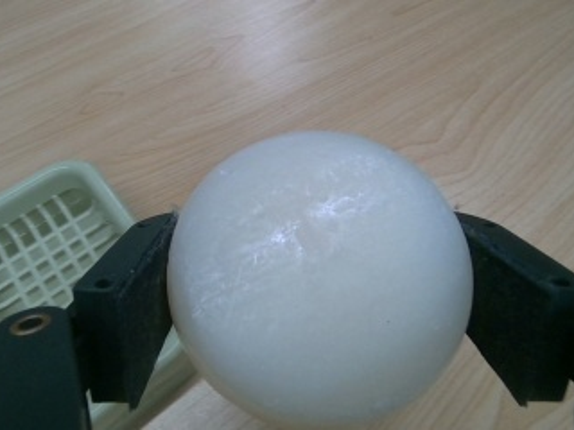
What's the z-distance of the spot at pixel (x=192, y=253) from the camera?
(A) 25.1 cm (B) 7.5 cm (C) 13.7 cm (D) 46.0 cm
Answer: B
In this picture, how far from the camera is the spot at pixel (x=33, y=362)?
(A) 1.4 cm (B) 10.7 cm (C) 5.4 cm (D) 2.7 cm
Answer: C
Give the 3D distance separating the spot at pixel (x=295, y=156) and the spot at pixel (x=234, y=56).
(A) 22.7 cm (B) 36.4 cm
Answer: A
